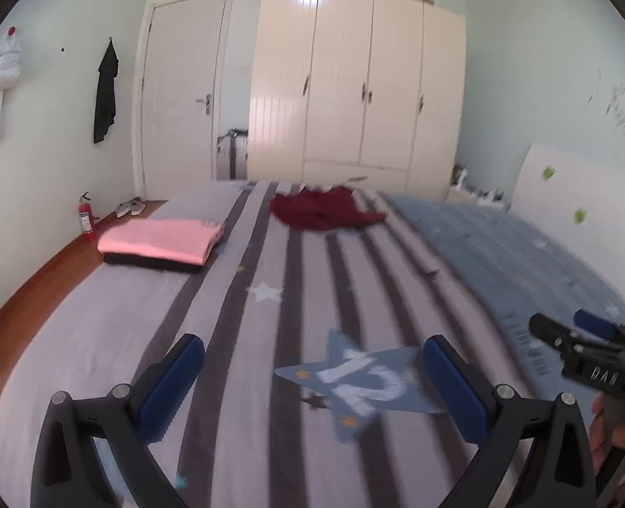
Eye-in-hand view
(1) Does the folded pink garment at (160, 241) or the spot at pixel (240, 418) sit farther from the camera? Reply in plain English.
Solution: The folded pink garment at (160, 241) is more distant.
(2) So how far away from us is the crumpled dark red garment at (321, 209) in this picture? Reply in plain English.
Solution: Maybe 804 millimeters.
(3) Assess if the striped bed at (304, 294) is at a larger distance from the camera than the spot at pixel (362, 461).
Solution: yep
(4) The spot at pixel (181, 320) vs the spot at pixel (361, 442), which is nearer the lens? Reply in plain English.
Solution: The spot at pixel (361, 442) is in front.
